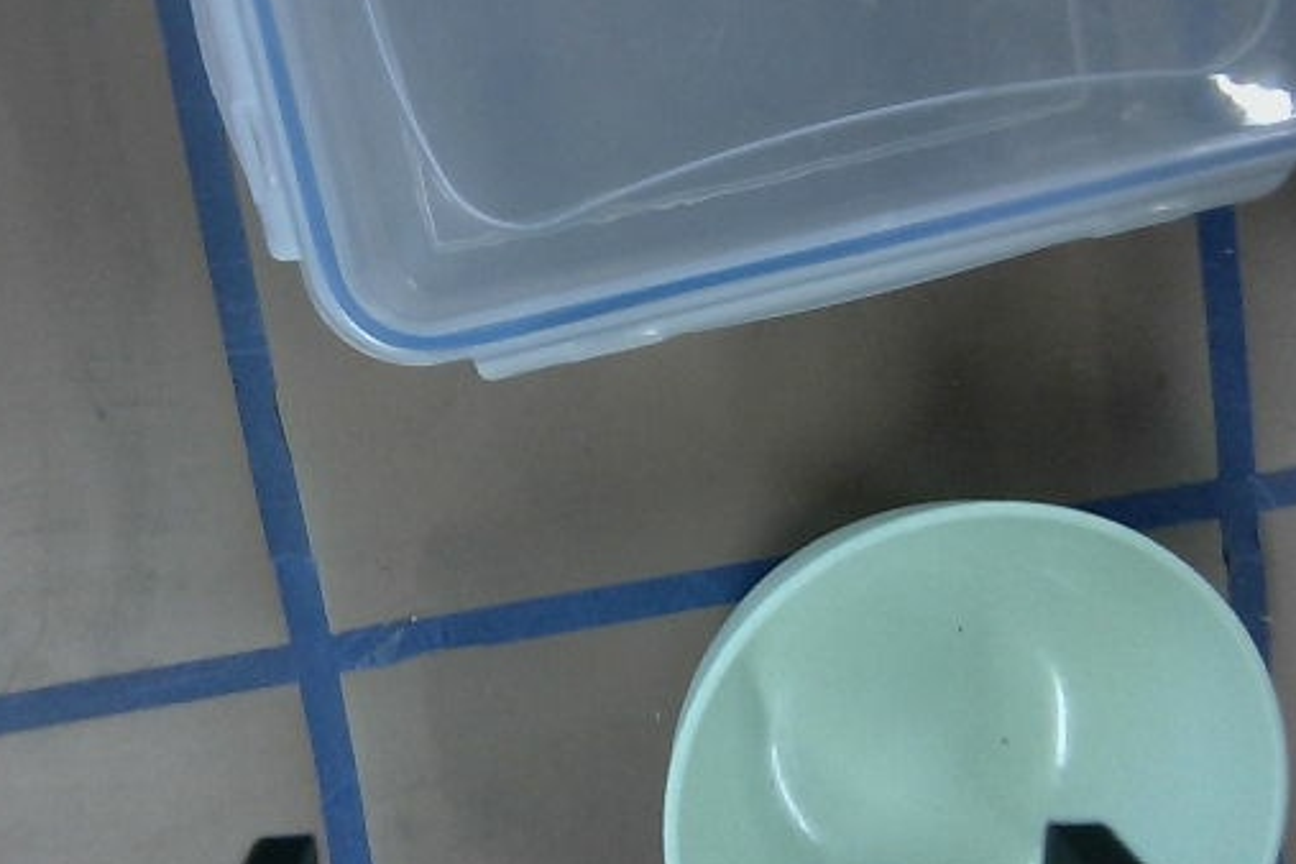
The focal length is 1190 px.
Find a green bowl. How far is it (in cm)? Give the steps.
Pixel: (957, 676)
Opposite edges: (671, 771), (1284, 771)
Size in pixels = 1284 - 671 = 613 px
Real size: about 11.7 cm
Depth = focal length * real size / size in pixels = 1190 * 11.7 / 613 = 22.7 cm
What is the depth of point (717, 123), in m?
0.242
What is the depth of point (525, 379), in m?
0.238
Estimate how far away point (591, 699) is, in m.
0.249
